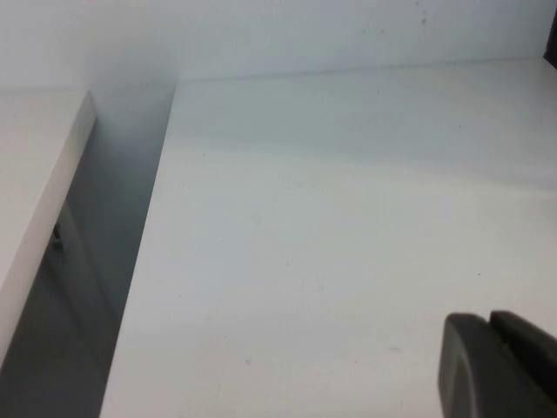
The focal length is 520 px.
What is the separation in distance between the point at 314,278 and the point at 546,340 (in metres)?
0.25

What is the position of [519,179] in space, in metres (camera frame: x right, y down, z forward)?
(0.189, -0.028, 0.412)

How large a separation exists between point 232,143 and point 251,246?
0.14 metres

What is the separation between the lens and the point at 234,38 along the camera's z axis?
55.6 cm

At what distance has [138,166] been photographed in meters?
0.65

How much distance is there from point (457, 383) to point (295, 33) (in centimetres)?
50.8

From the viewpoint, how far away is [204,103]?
1.789ft

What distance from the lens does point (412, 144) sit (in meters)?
0.46

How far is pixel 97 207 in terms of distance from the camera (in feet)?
2.25

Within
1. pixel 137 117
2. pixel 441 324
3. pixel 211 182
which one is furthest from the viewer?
pixel 137 117

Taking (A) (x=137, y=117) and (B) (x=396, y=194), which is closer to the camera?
(B) (x=396, y=194)

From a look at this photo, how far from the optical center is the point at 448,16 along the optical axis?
554 mm

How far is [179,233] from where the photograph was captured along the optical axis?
1.263 feet

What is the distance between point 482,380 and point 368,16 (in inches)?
20.71

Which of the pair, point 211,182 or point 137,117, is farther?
point 137,117

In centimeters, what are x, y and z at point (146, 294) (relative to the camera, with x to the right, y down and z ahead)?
(-8.3, 5.1, 33.9)

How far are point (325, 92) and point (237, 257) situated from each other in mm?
255

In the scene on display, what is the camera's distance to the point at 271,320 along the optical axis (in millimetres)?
316

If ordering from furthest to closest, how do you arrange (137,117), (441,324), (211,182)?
1. (137,117)
2. (211,182)
3. (441,324)

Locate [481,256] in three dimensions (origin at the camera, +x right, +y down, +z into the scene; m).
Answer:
(0.136, 0.027, 0.349)

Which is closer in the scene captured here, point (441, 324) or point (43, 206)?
point (441, 324)

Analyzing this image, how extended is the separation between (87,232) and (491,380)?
2.281ft

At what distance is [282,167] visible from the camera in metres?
0.44
